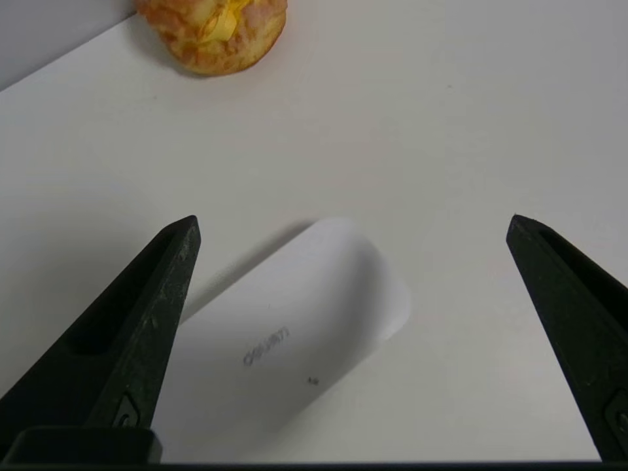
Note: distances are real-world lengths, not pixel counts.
How far is it from the spot at pixel (540, 277) over to the spot at pixel (58, 56)?
Answer: 27.5 centimetres
Nearer to camera: the spot at pixel (540, 277), or the spot at pixel (499, 233)?
Answer: The spot at pixel (540, 277)
How far is the spot at pixel (297, 452) from me, looking through this camera?
Answer: 20.3 centimetres
i need the depth for the spot at pixel (216, 182)
Answer: 23.0 centimetres
what depth is the spot at pixel (420, 223) at
Answer: 22.3 centimetres
Is the camera more than 10 centimetres away from the spot at pixel (58, 56)?
Answer: Yes
Camera-to-spot at pixel (311, 152) range?
Answer: 23.2 centimetres
